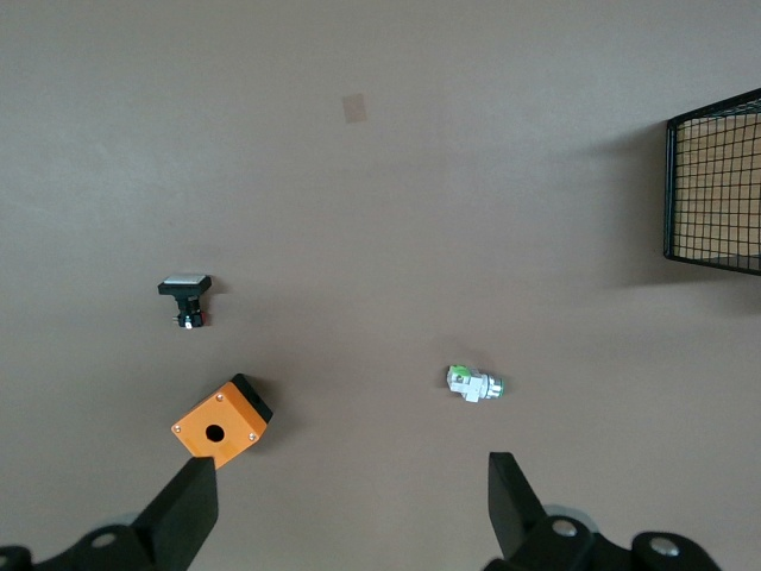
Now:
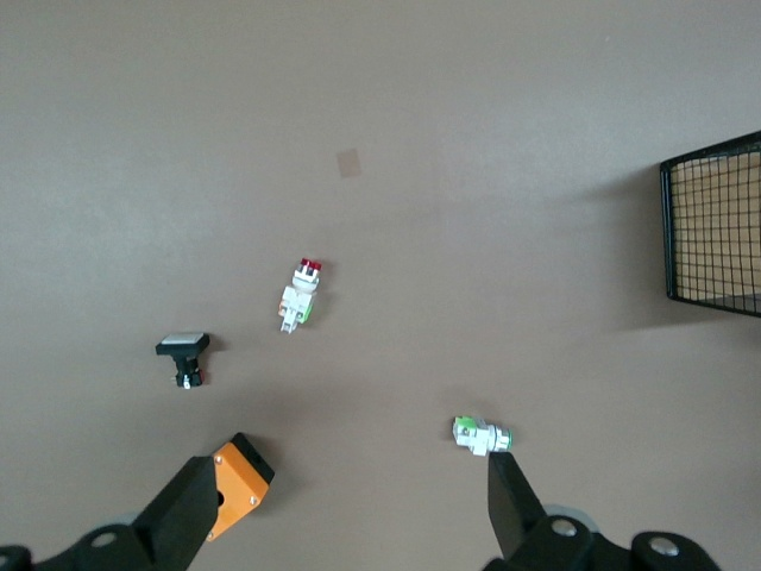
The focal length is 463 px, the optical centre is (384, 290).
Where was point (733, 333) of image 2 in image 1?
[724, 294]
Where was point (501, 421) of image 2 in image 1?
[494, 371]
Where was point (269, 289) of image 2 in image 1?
[271, 233]
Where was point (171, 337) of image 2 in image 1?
[174, 277]
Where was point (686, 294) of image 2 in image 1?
[683, 253]
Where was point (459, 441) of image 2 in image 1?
[453, 388]
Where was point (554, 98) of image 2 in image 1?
[565, 48]
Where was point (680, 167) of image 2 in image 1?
[687, 124]
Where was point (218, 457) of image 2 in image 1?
[219, 394]
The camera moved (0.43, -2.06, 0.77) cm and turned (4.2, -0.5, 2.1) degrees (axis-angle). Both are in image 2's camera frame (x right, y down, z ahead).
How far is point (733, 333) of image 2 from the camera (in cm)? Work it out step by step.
Same point in image 1: (724, 294)
Lens distortion: small
With the camera's turn undone = (724, 294) rotated by (-4.2, 0.5, -2.1) degrees = (732, 315)
Disparity in y = 315 - 333 = -18 px
Pixels from centre = 315 - 290 = 25 px
Depth = (focal length * move down - pixels from centre * move ahead) / disparity = (463 * (-2.06) - 25 * 0.77) / (-18) = (-953.78 - 19.25) / (-18) = -973.03 / (-18) = 54.1 cm
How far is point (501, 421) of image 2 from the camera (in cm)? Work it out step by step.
Same point in image 1: (494, 371)
Lens distortion: small
With the camera's turn undone = (494, 371) rotated by (-4.2, 0.5, -2.1) degrees = (504, 402)
Disparity in y = 402 - 421 = -19 px
Pixels from centre = 402 - 290 = 112 px
Depth = (focal length * move down - pixels from centre * move ahead) / disparity = (463 * (-2.06) - 112 * 0.77) / (-19) = (-953.78 - 86.24) / (-19) = -1040.02 / (-19) = 54.7 cm
